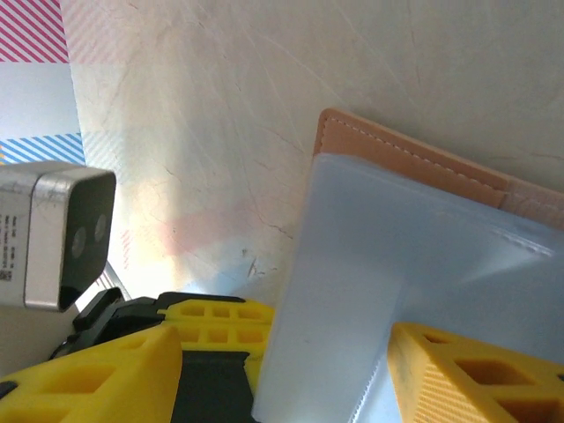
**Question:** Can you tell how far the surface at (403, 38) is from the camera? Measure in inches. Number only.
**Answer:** 3.7

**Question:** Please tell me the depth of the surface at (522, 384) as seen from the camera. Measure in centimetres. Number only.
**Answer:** 6.1

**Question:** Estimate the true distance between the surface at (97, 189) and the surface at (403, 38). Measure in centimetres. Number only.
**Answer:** 10.5

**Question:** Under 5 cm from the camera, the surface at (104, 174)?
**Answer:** no

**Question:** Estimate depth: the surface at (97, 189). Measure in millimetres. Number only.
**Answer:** 115

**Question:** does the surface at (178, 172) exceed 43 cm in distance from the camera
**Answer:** no

